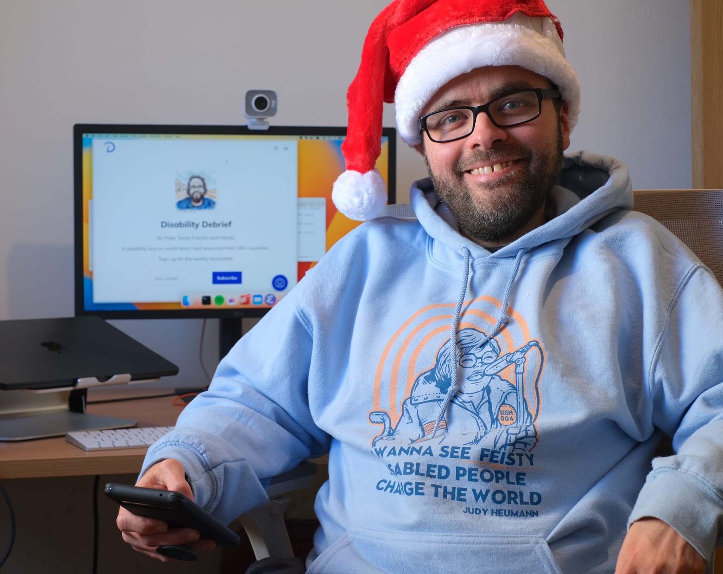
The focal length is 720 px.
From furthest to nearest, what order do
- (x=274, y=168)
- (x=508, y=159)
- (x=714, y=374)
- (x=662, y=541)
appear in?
(x=274, y=168) → (x=508, y=159) → (x=714, y=374) → (x=662, y=541)

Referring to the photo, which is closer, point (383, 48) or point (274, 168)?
point (383, 48)

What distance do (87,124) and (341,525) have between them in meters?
1.00

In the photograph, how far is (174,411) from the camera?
4.65 feet

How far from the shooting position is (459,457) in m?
0.91

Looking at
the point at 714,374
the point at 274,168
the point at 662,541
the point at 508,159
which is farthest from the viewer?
the point at 274,168

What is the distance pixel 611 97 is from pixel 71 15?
131cm

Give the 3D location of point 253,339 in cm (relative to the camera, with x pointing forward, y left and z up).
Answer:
(112, 17, -8)

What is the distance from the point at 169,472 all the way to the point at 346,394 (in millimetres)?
268

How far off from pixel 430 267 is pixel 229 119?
0.84 m

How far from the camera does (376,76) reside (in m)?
1.12

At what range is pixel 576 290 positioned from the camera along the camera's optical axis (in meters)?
0.98

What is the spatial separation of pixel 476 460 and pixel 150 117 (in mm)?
1189

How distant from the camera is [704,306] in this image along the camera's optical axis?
0.91m

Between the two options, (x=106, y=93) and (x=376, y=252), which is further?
(x=106, y=93)

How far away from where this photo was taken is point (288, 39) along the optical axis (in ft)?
5.63

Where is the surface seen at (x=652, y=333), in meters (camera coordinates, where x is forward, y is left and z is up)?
(0.91, -0.37, -0.06)

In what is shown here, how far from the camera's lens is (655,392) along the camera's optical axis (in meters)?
0.91

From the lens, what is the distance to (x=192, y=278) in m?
1.53

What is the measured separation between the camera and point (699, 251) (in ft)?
3.57

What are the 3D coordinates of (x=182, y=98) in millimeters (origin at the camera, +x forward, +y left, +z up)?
(1697, 424, 445)

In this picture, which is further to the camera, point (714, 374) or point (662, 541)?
point (714, 374)

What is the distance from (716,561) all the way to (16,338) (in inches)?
52.8
